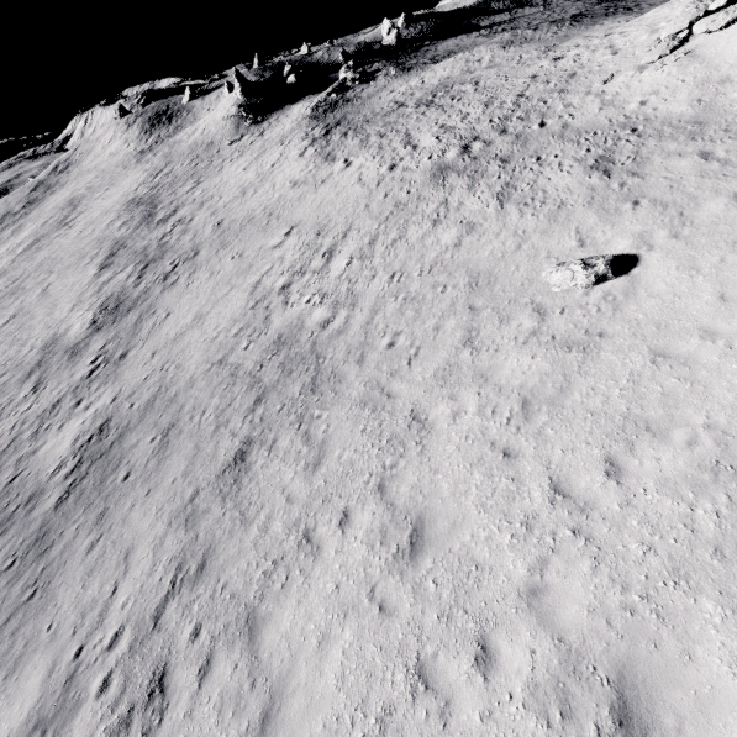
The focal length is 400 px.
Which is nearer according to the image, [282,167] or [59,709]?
[59,709]

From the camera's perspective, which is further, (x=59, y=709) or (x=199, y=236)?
(x=199, y=236)

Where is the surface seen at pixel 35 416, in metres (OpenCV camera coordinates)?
(-15.91, 2.30, 18.82)

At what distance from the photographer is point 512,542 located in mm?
7540

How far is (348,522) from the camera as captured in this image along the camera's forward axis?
9.57 m

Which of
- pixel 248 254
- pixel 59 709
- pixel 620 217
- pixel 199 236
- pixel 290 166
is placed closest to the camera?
pixel 59 709

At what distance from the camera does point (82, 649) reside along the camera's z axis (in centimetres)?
970

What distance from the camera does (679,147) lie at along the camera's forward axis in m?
14.2

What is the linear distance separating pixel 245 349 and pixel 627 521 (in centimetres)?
1473

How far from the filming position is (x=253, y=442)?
1311 centimetres

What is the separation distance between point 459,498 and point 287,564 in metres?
4.47

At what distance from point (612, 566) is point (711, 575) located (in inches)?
50.0

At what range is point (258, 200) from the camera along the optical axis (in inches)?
1145

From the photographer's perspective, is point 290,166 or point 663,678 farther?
point 290,166

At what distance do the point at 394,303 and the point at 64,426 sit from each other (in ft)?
50.7

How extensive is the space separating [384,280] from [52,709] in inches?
623

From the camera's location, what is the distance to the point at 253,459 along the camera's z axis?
12543 mm

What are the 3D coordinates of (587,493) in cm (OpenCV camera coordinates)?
(419, 239, 757)

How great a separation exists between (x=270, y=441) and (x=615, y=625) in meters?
9.87

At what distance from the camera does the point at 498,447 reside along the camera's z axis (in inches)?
362

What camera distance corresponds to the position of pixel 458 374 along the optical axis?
453 inches

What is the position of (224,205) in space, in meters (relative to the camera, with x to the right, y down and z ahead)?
(-11.34, -12.79, 31.06)

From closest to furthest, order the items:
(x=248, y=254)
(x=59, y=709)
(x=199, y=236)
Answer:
1. (x=59, y=709)
2. (x=248, y=254)
3. (x=199, y=236)
